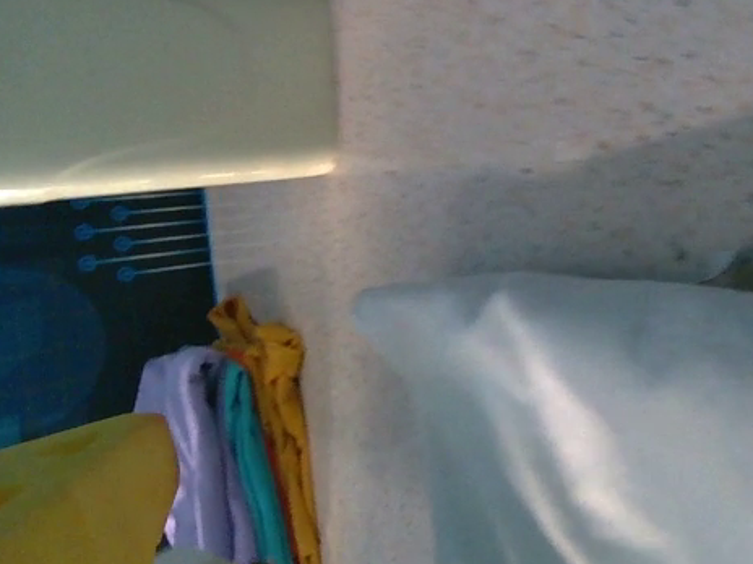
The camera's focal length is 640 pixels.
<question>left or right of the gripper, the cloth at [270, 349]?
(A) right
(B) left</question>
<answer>B</answer>
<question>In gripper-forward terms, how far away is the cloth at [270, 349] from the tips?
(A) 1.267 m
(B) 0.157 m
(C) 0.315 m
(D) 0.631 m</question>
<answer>C</answer>
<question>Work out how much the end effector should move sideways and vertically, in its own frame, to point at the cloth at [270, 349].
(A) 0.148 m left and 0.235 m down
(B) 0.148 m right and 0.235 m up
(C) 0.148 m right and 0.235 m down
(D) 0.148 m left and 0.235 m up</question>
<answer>A</answer>
